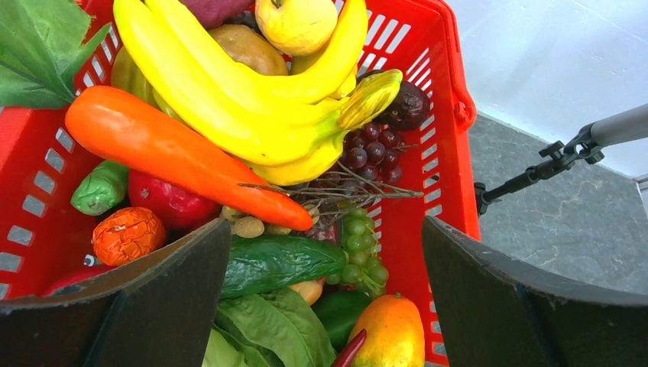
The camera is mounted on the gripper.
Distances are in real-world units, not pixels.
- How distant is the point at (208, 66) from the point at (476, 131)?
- The point at (476, 131) and the point at (208, 66) sit about 56.7 centimeters from each other.
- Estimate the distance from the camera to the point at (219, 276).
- The camera is separated from the point at (219, 276) by 13.5 centimeters.
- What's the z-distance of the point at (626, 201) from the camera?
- The distance between the lens and the point at (626, 201) is 73.9 centimeters.
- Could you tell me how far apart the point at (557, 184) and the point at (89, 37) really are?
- The point at (557, 184) and the point at (89, 37) are 78.9 centimeters apart.
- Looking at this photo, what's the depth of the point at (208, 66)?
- From the lens, the point at (208, 66) is about 23.3 centimeters away.
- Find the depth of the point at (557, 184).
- Judging by eye, the point at (557, 184) is 67.9 centimeters from the camera.
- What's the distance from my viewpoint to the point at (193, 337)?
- The point at (193, 337) sits 10.8 centimeters from the camera.
